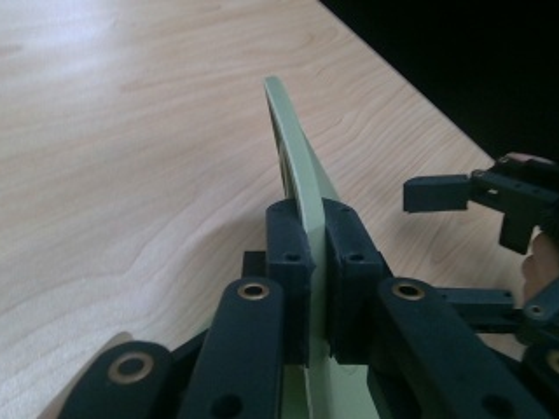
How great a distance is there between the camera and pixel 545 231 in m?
0.213

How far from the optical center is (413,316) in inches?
2.61

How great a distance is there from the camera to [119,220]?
19.7 cm

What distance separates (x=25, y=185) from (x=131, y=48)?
13.5 cm

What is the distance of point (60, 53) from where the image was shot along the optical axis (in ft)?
0.785

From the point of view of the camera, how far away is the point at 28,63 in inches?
8.86

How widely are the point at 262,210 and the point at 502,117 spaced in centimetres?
37.5

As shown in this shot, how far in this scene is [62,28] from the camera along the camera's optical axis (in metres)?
0.251

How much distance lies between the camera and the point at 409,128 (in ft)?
1.189

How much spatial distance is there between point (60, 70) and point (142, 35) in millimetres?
73

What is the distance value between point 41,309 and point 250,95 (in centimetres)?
20.5

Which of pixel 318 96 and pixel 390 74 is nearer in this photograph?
pixel 318 96

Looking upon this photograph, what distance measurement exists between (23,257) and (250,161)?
14.2cm

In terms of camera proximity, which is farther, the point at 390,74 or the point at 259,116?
the point at 390,74

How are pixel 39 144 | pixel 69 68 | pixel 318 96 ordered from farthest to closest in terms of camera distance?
pixel 318 96 → pixel 69 68 → pixel 39 144

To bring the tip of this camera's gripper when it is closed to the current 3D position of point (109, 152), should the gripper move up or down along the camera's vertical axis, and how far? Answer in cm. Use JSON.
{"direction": "up", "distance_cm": 4.0}

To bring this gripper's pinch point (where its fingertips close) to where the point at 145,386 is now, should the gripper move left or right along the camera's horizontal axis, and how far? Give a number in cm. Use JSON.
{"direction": "left", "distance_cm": 2.5}

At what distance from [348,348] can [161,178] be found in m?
0.169

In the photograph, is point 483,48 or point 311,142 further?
point 483,48

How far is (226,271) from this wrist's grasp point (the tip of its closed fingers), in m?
0.103

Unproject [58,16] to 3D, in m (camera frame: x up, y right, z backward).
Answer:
(0.134, -0.153, -0.256)

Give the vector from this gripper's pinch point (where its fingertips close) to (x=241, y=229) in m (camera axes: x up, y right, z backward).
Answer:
(-0.004, -0.028, -0.111)

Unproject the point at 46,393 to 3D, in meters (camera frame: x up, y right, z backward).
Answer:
(-0.073, -0.093, -0.147)

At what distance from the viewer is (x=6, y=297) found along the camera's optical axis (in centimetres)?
15.8

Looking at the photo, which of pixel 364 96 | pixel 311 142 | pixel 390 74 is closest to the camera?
pixel 311 142

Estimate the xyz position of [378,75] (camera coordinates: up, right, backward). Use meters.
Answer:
(0.137, 0.101, -0.391)

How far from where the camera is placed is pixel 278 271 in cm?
7.9
